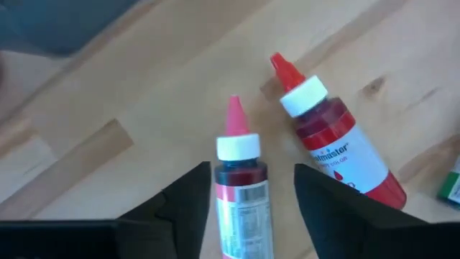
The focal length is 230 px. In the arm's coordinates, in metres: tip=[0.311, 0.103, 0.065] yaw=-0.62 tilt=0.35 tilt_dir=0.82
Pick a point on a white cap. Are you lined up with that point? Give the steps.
White cap: pixel (309, 93)
Spot straight below the gripper: (247, 164)
Error right in the image ≈ 0.037 m
Error up in the image ≈ 0.041 m
Image right, in the arm's axes = (cos(yaw), sin(yaw)) = (cos(-0.62), sin(-0.62)) = (0.814, -0.581)
Image up, in the arm's axes = (-sin(yaw), cos(yaw)) = (0.581, 0.814)
Move = error right · image right + error up · image up = 0.037 · (0.814, -0.581) + 0.041 · (0.581, 0.814) = (0.054, 0.012) m
Target = tip + move = (0.311, 0.103) + (0.054, 0.012) = (0.365, 0.115) m
Length of the move = √(0.054² + 0.012²) = 0.055 m
Lined up (within 0.02 m)? 0.055 ≥ 0.02, so no
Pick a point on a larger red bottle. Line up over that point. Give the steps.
Larger red bottle: pixel (343, 153)
Spot straight below the gripper: (247, 164)
Error right in the image ≈ 0.056 m
Error up in the image ≈ 0.006 m
Image right, in the arm's axes = (cos(yaw), sin(yaw)) = (cos(-0.62), sin(-0.62)) = (0.814, -0.581)
Image up, in the arm's axes = (-sin(yaw), cos(yaw)) = (0.581, 0.814)
Move = error right · image right + error up · image up = 0.056 · (0.814, -0.581) + 0.006 · (0.581, 0.814) = (0.049, -0.028) m
Target = tip + move = (0.311, 0.103) + (0.049, -0.028) = (0.360, 0.075) m
Length of the move = √(0.049² + (-0.028)²) = 0.056 m
Lined up already (within 0.02 m)? 0.056 ≥ 0.02, so no
